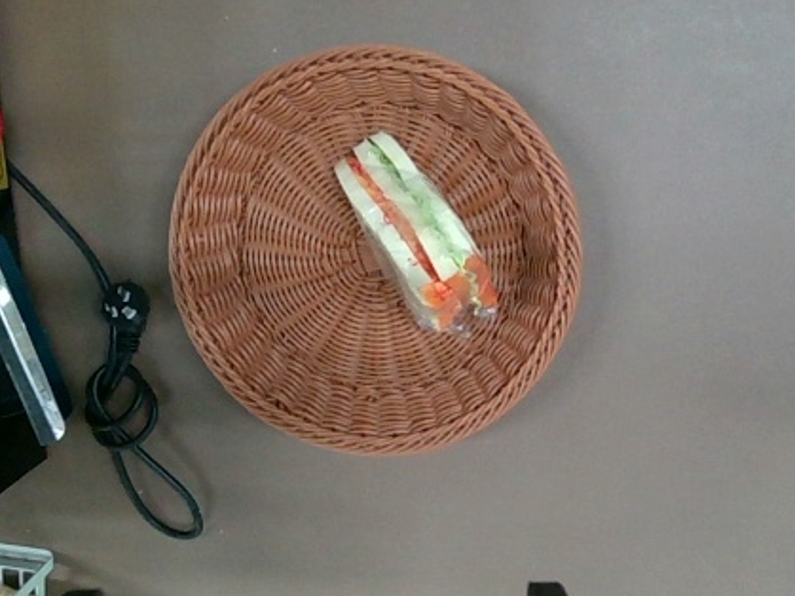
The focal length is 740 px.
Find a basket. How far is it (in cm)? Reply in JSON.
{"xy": [264, 321], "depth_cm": 57.9}
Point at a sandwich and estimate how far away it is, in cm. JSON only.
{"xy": [416, 230], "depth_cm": 46.2}
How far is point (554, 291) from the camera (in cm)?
51.9
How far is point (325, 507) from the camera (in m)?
0.626
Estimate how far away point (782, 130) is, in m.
0.534
